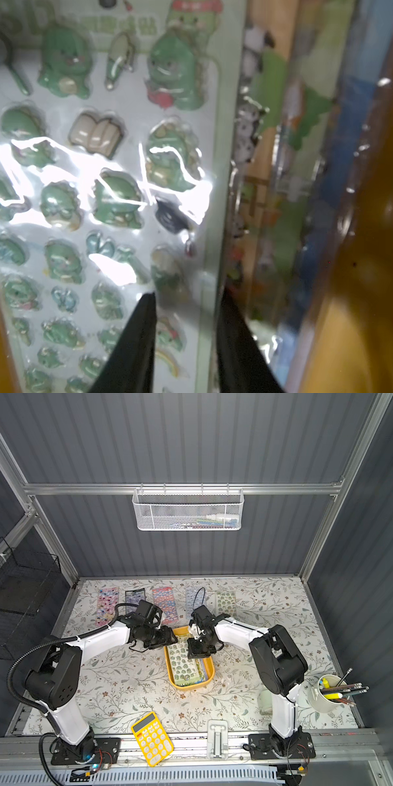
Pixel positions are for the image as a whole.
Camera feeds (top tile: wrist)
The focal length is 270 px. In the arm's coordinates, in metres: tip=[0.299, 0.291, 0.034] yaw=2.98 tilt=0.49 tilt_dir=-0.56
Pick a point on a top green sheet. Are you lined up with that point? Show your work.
Top green sheet: at (107, 129)
Where the gripper would land: (189, 309)
Gap right in the image ≈ -0.021 m
Gap up in the image ≈ 0.060 m
Image right, in the arm's axes = (cos(yaw), sin(yaw)) = (cos(2.98), sin(2.98)) = (-0.987, 0.161)
Image up, in the arm's axes = (-sin(yaw), cos(yaw)) = (-0.161, -0.987)
Move = gap right × image right + gap up × image up = -0.021 × (-0.987, 0.161) + 0.060 × (-0.161, -0.987) = (0.011, -0.063) m
Goal = tip + move = (0.299, 0.291) + (0.011, -0.063) = (0.310, 0.228) m
Distance to move = √(0.011² + (-0.063)²) = 0.064 m
Lined up (within 0.02 m)? 0.064 ≥ 0.02, so no
